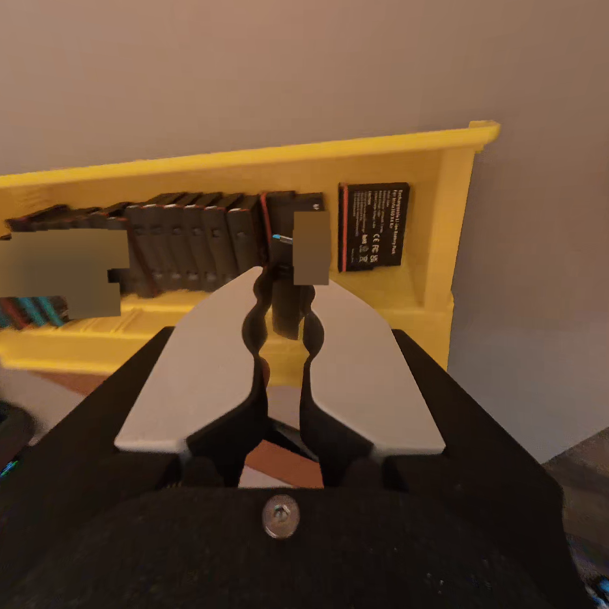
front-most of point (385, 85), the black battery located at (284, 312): the black battery located at (284, 312)
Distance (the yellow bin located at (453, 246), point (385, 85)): 92 millimeters
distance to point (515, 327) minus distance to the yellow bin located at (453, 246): 78 millimeters
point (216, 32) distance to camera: 163 millimeters
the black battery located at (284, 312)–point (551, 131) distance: 167 millimeters
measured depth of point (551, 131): 171 millimeters
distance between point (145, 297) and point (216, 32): 161 millimeters
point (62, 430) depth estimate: 62 millimeters
